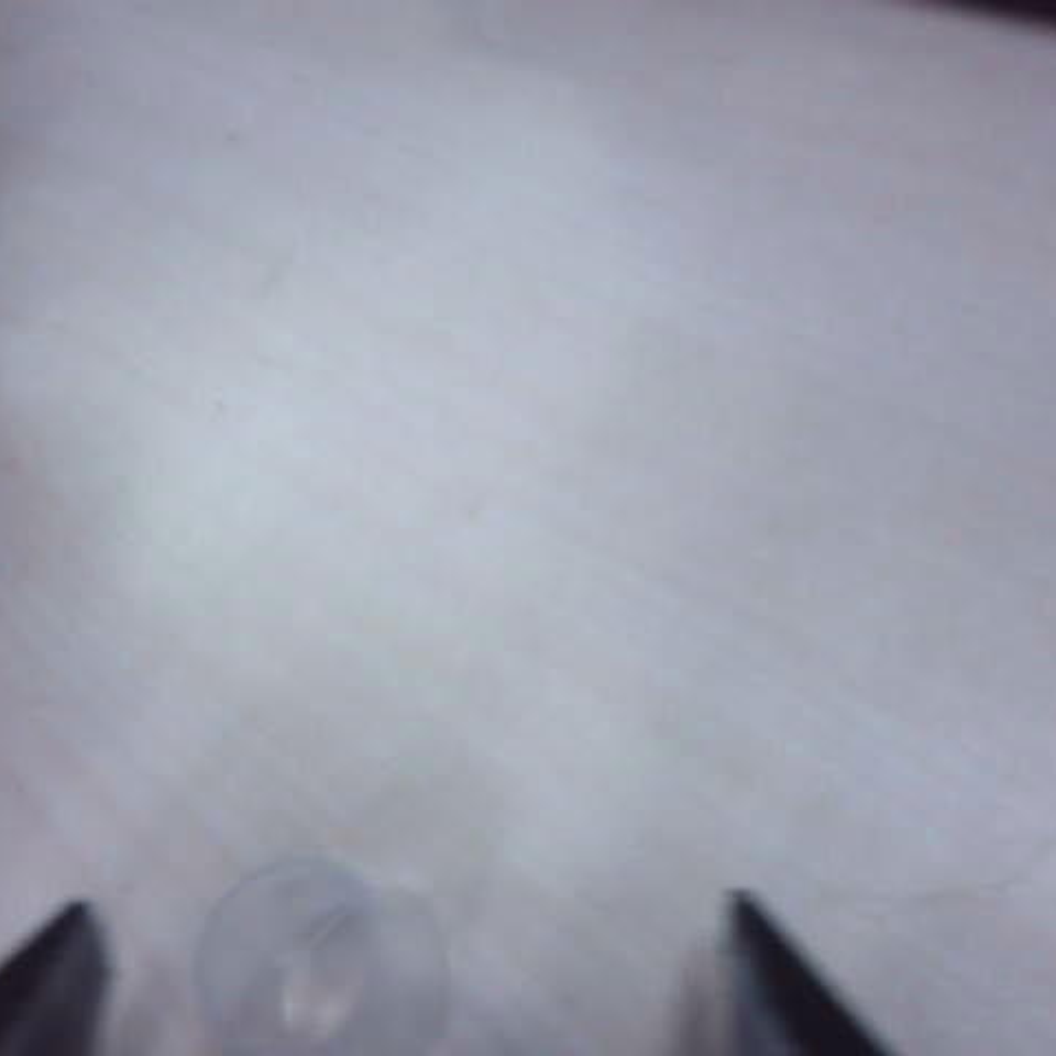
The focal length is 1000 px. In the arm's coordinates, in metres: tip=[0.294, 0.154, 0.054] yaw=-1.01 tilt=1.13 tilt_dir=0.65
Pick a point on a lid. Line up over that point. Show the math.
Lid: at (322, 977)
Spot straight below the gripper: (487, 968)
Error right in the image ≈ -0.022 m
Error up in the image ≈ -0.001 m
Image right, in the arm's axes = (cos(yaw), sin(yaw)) = (cos(-1.01), sin(-1.01)) = (0.532, -0.847)
Image up, in the arm's axes = (-sin(yaw), cos(yaw)) = (0.847, 0.532)
Move = error right · image right + error up · image up = -0.022 · (0.532, -0.847) + (-0.001) · (0.847, 0.532) = (-0.013, 0.018) m
Goal = tip + move = (0.294, 0.154) + (-0.013, 0.018) = (0.281, 0.172) m
Distance to move = √((-0.013)² + 0.018²) = 0.022 m
Lined up before the move (within 0.02 m)? 0.022 ≥ 0.02, so no
